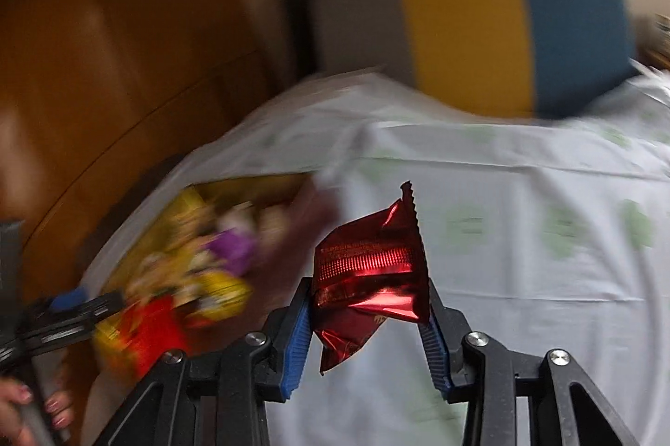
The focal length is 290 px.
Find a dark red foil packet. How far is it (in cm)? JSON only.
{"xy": [370, 277], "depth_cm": 9.6}
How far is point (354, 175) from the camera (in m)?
0.354
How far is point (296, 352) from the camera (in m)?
0.079
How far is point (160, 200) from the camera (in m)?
0.535
